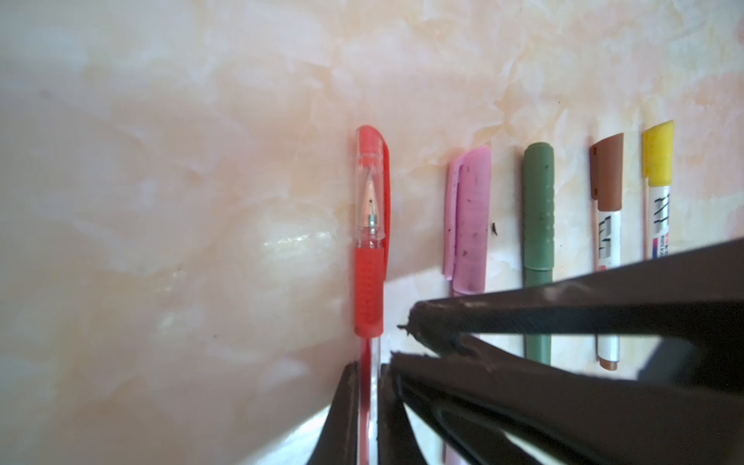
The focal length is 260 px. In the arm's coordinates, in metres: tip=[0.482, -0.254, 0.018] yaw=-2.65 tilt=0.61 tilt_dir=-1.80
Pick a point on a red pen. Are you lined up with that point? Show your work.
Red pen: at (368, 290)
Going straight down, the gripper lands at: (357, 369)
Offset right in the image ≈ 0.000 m
Offset up in the image ≈ 0.030 m
Image right, in the arm's axes = (cos(yaw), sin(yaw)) = (cos(-2.65), sin(-2.65)) = (-0.882, -0.472)
Image up, in the arm's axes = (-sin(yaw), cos(yaw)) = (0.472, -0.882)
Move = offset right × image right + offset up × image up = 0.000 × (-0.882, -0.472) + 0.030 × (0.472, -0.882) = (0.014, -0.026) m
New position = tip + move = (0.482, -0.254) + (0.014, -0.026) = (0.496, -0.280) m
Distance to move = √(0.014² + (-0.026)²) = 0.030 m
Lined up (within 0.02 m)? 0.030 ≥ 0.02, so no
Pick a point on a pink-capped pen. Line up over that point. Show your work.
Pink-capped pen: at (471, 217)
Going straight down, the gripper lands at: (357, 369)
Offset right in the image ≈ 0.046 m
Offset up in the image ≈ 0.055 m
Image right, in the arm's axes = (cos(yaw), sin(yaw)) = (cos(-2.65), sin(-2.65)) = (-0.882, -0.472)
Image up, in the arm's axes = (-sin(yaw), cos(yaw)) = (0.472, -0.882)
Move = offset right × image right + offset up × image up = 0.046 × (-0.882, -0.472) + 0.055 × (0.472, -0.882) = (-0.015, -0.070) m
New position = tip + move = (0.482, -0.254) + (-0.015, -0.070) = (0.467, -0.324) m
Distance to move = √((-0.015)² + (-0.070)²) = 0.072 m
Already lined up (within 0.02 m)? 0.072 ≥ 0.02, so no
